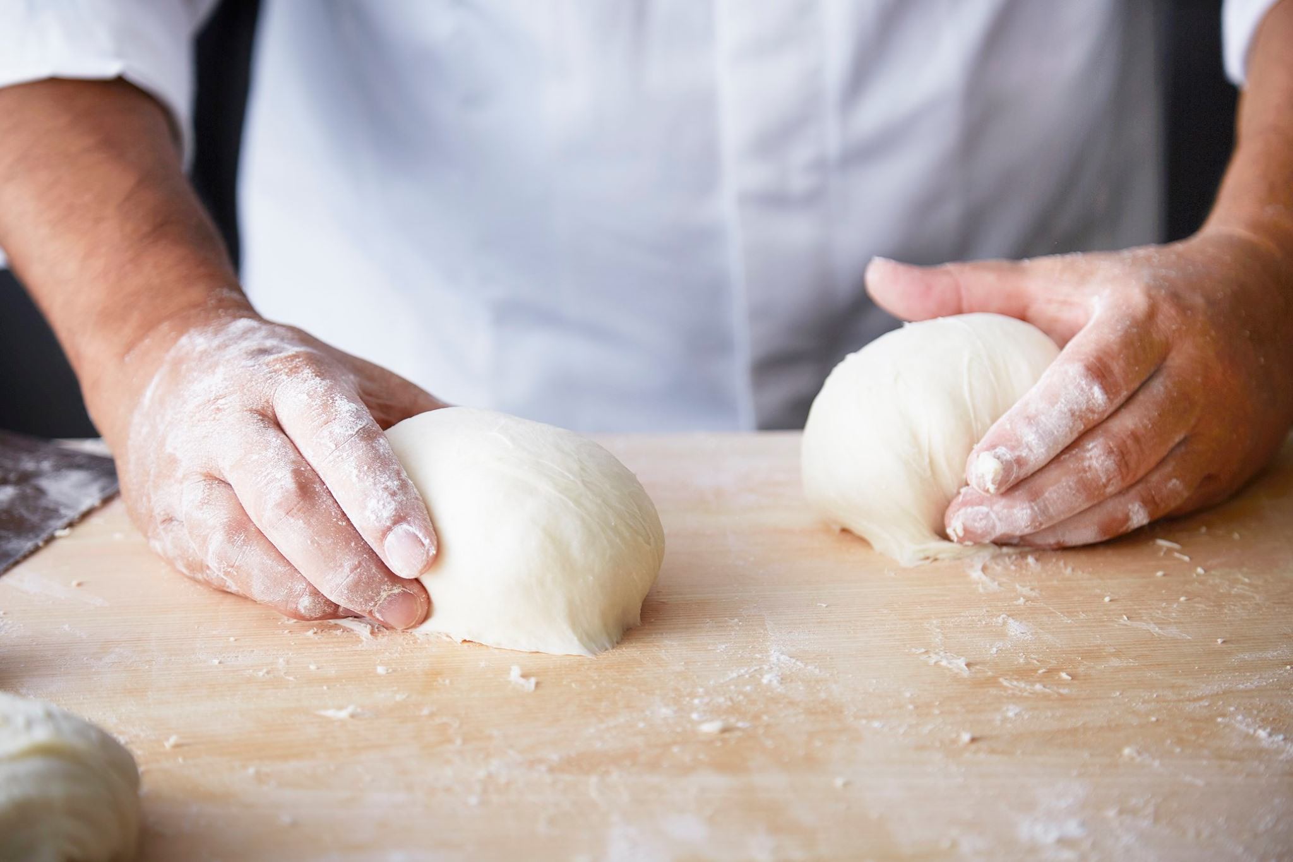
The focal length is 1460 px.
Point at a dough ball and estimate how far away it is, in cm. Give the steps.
Position in the image: (529, 532)
Endpoints: (405, 420), (627, 627)
Span in the image = √((627 − 405)² + (627 − 420)²) = 304 px
True span ≈ 12.0 cm
Distance = focal length × true span / span in the image = 1460 × 12.0 / 304 = 57.6 cm
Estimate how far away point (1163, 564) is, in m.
0.651
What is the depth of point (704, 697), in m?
0.551
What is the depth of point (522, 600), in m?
0.568
